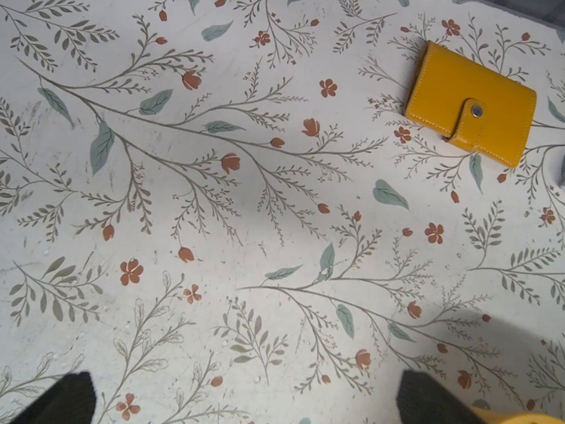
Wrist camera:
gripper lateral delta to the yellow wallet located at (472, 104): 7.6 in to the right.
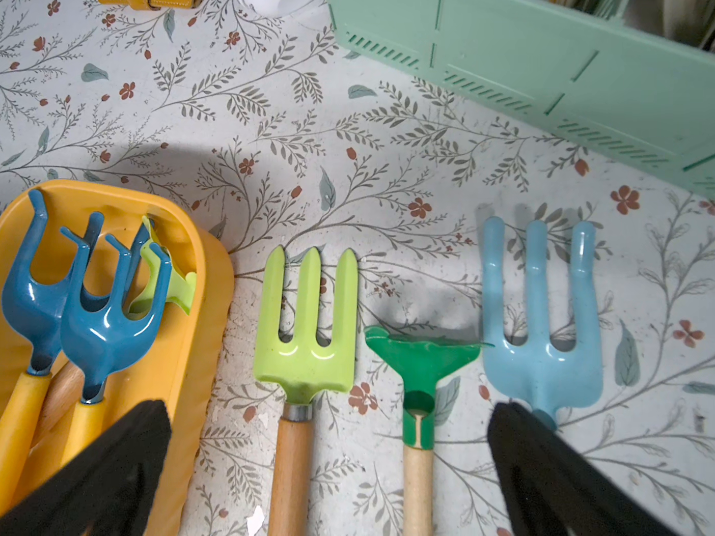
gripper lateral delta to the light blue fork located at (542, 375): 5.0 in to the right.
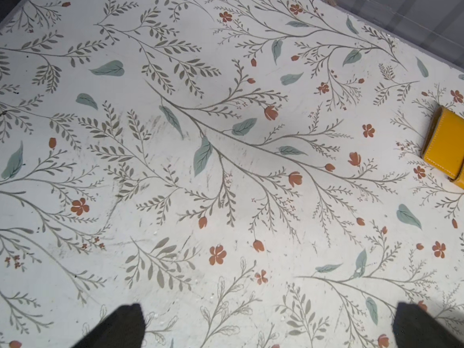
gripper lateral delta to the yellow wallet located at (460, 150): 8.9 in to the right.
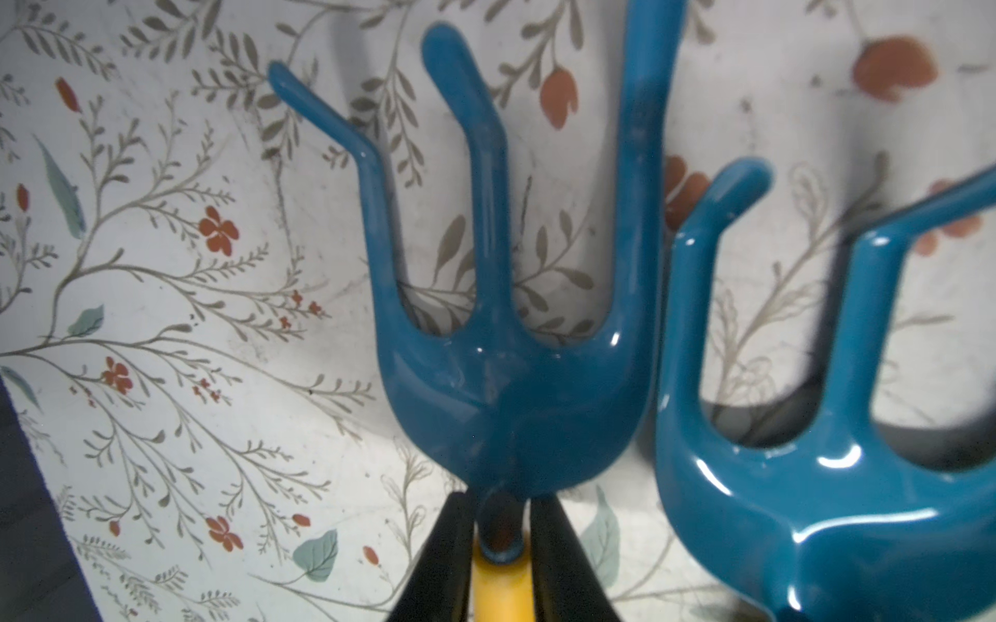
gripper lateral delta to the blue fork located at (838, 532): 3.0 in to the right.
